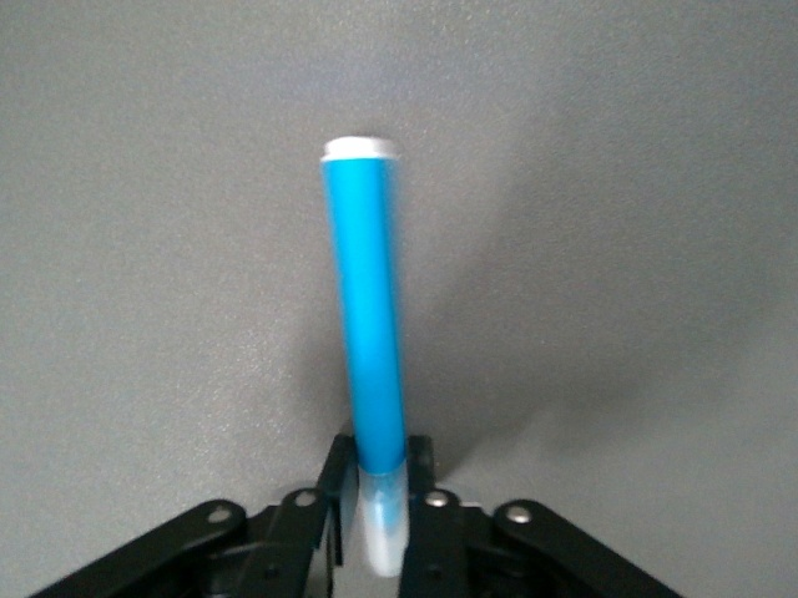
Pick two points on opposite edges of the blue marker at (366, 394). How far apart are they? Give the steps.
Real size ≈ 13.6 cm
Edge pixels: (358, 137), (373, 569)
Apparent size = sqrt((373 - 358)^2 + (569 - 137)^2) = 432 px
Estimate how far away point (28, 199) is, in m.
0.148
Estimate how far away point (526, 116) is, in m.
0.140
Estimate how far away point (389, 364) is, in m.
0.141
